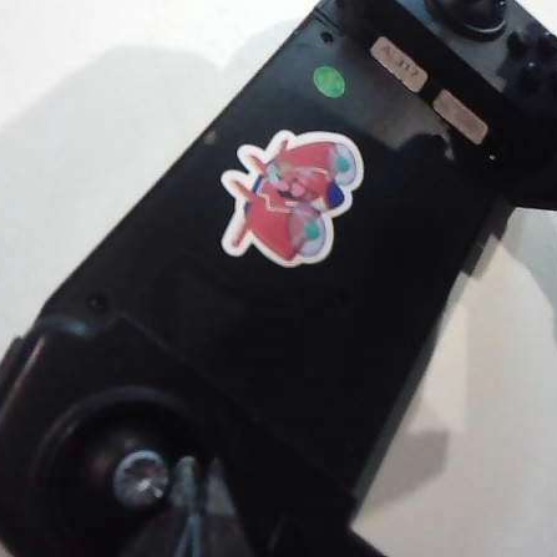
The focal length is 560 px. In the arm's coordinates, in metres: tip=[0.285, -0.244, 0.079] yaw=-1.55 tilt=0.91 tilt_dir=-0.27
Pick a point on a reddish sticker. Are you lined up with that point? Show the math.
Reddish sticker: pixel (298, 183)
Going straight down, the gripper lands at: (144, 478)
Gap right in the image: about 0.029 m
Gap up in the image: about 0.072 m
Image right, in the arm's axes = (cos(yaw), sin(yaw)) = (cos(-1.55), sin(-1.55)) = (0.021, -1.000)
Image up, in the arm's axes = (-sin(yaw), cos(yaw)) = (1.000, 0.021)
Move = gap right * image right + gap up * image up = 0.029 * (0.021, -1.000) + 0.072 * (1.000, 0.021) = (0.073, -0.027) m
Goal = tip + move = (0.285, -0.244) + (0.073, -0.027) = (0.358, -0.271) m
Length of the move = sqrt(0.073^2 + (-0.027)^2) = 0.078 m
Lined up (within 0.02 m)? 0.078 >= 0.02, so no
